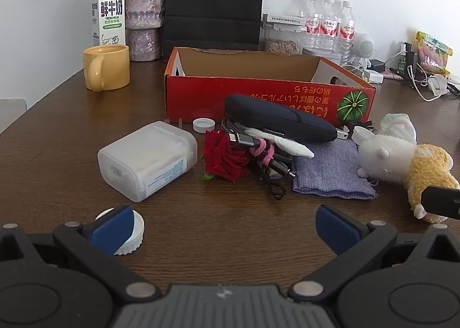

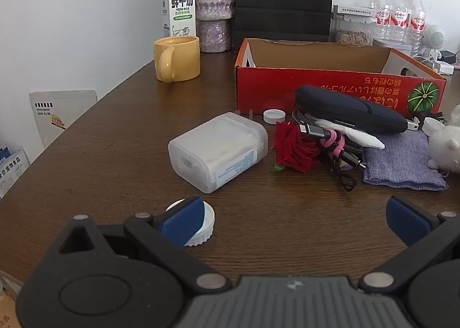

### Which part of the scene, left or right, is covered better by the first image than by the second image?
right

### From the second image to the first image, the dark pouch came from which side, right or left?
right

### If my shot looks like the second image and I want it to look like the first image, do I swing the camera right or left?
right

